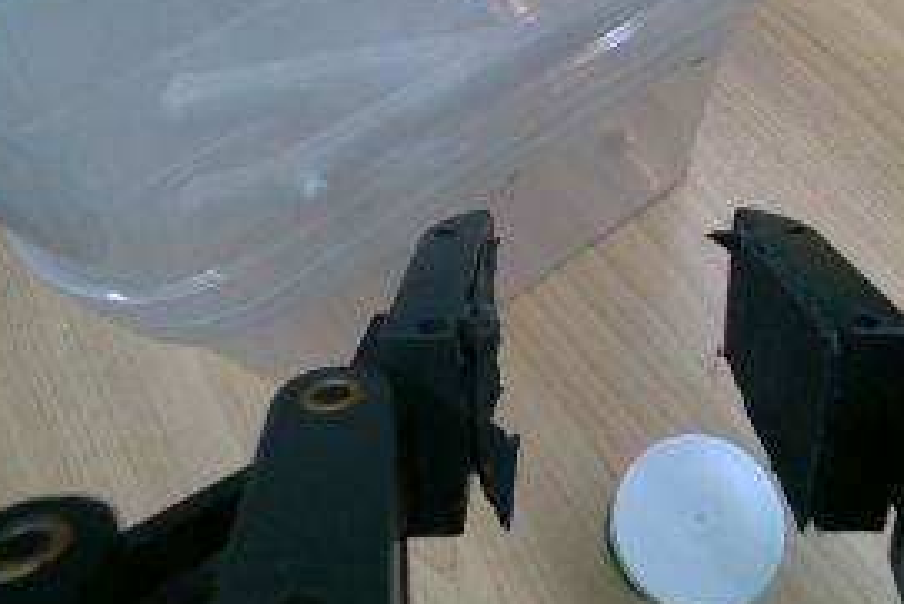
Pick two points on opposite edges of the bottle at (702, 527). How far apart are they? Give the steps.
Real span ≈ 4.0 cm
Opposite edges: (618, 485), (779, 566)
Span in pixels = √((779 − 618)² + (566 − 485)²) = 180 px
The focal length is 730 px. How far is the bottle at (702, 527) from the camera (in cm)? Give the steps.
Distance from the camera = focal length × real span / span in pixels = 730 × 4.0 / 180 = 16.2 cm
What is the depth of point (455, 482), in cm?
7.5
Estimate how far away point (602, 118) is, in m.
0.189
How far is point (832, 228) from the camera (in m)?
0.260
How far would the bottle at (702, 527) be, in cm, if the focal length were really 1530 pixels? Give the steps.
Distance from the camera = focal length × real span / span in pixels = 1530 × 4.0 / 180 = 34.0 cm
